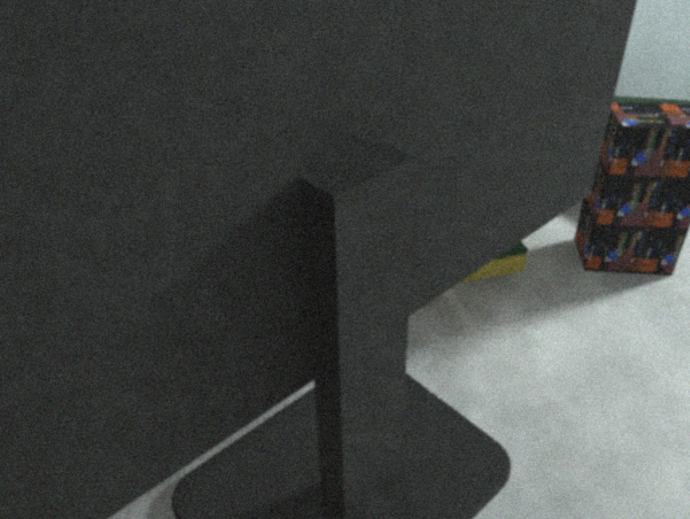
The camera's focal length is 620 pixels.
Measured in 3D, the distance from the box seen at (646, 187) to the spot at pixel (204, 20) is 52.4cm.
The spot at pixel (675, 250) and the spot at pixel (470, 278) sit about 22.0cm from each other.
distance from the spot at pixel (40, 311) to the spot at pixel (10, 216) is roughly 4.2cm
The box seen at (646, 187) sits 61.2cm from the camera.
Between the spot at pixel (470, 278) and the spot at pixel (40, 311), the one lying at greater depth is the spot at pixel (470, 278).
From the viewpoint of this photo, the spot at pixel (675, 250) is 65.2cm away.
The spot at pixel (204, 20) has a depth from the camera of 22.8cm.
